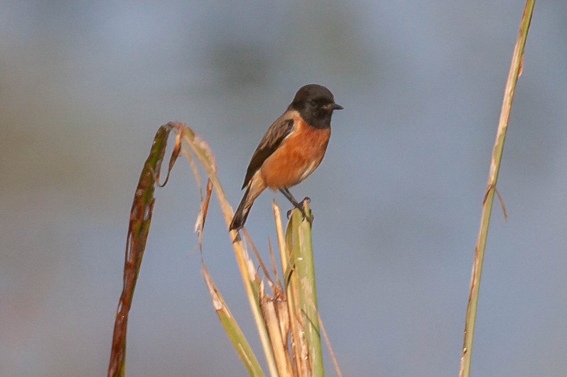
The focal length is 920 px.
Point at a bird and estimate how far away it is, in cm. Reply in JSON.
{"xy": [289, 149], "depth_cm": 64.0}
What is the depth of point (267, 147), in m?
0.644
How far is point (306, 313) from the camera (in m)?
0.391
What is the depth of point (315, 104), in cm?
65.1
